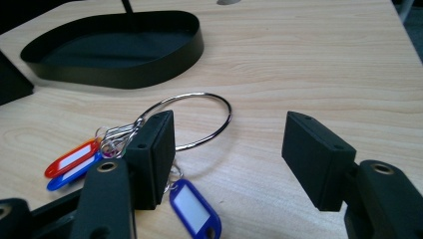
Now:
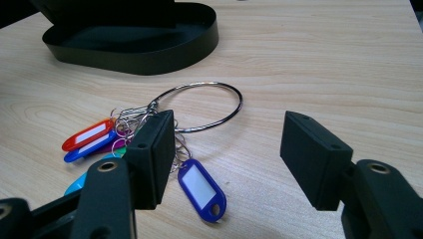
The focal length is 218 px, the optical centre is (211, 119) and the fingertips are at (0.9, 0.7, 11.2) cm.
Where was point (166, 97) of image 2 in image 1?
[153, 112]
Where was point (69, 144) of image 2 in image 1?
[52, 170]
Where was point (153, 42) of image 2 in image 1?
[137, 53]
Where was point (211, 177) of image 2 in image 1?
[203, 198]
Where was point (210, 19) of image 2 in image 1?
[193, 26]
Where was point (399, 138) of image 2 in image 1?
[392, 142]
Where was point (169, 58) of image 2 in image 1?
[153, 70]
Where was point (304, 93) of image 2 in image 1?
[294, 98]
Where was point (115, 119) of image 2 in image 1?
[100, 140]
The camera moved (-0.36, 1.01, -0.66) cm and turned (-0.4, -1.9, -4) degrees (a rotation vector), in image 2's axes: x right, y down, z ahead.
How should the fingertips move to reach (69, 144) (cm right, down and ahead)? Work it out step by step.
In image 1: (52, 170)
Lens distortion: small
With the camera's turn undone = (52, 170) rotated by (0.4, 1.9, 4) degrees = (60, 157)
Shift in y = 157 − 144 = 13 px
Pixels from centre = 157 − 119 = 38 px
Depth = (focal length × move down − pixels from centre × move ahead) ÷ shift = (218 × 1.01 − 38 × (-0.66)) ÷ 13 = (220.18 − (-25.08)) ÷ 13 = 245.26 ÷ 13 = 18.9 cm
Right of the camera ≈ -12.5 cm
Down from the camera ≈ 2.2 cm
Offset = (right, down, depth) − fingertips = (-12.5, 2.2, 18.9) − (0.9, 0.7, 11.2) = (-13.4, 1.5, 7.7) cm
Would closing now pinch that exact spot? no
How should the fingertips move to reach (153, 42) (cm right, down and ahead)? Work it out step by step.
In image 1: (137, 53)
Lens distortion: small
With the camera's turn undone = (137, 53) rotated by (0.4, 1.9, 4) degrees = (150, 47)
Shift in y = 47 − 42 = 5 px, too small to triangulate
Estimated depth ≈ 33.0 cm
Right of the camera = (x − centre x) × depth ÷ focal length = (153 − 211) × 33.0 ÷ 218 = -8.8 cm
Down from the camera = (y − centre y) × depth ÷ focal length = (42 − 119) × 33.0 ÷ 218 = -11.7 cm
Offset = (right, down, depth) − fingertips = (-8.8, -11.7, 33.0) − (0.9, 0.7, 11.2) = (-9.7, -12.4, 21.8) cm
Would closing now pinch that exact spot? no
